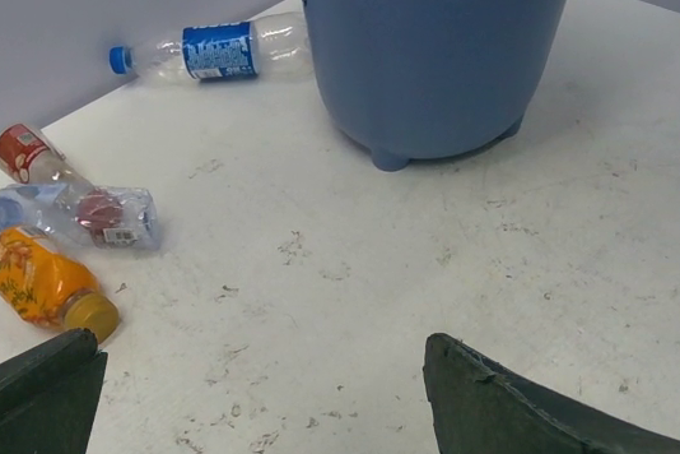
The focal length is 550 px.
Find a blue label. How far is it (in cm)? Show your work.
Location: (215, 43)
Endpoints: (183, 55), (251, 48)
Apparent size = sqrt((251 - 183)^2 + (55 - 48)^2) = 68 px
True size ≈ 7.6 cm
Distance = focal length * true size / apparent size = 550 * 7.6 / 68 = 61.5 cm
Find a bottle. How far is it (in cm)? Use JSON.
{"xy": [252, 49], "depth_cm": 59.6}
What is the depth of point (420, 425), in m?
0.369
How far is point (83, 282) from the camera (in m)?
0.438
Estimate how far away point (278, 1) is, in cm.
74.2
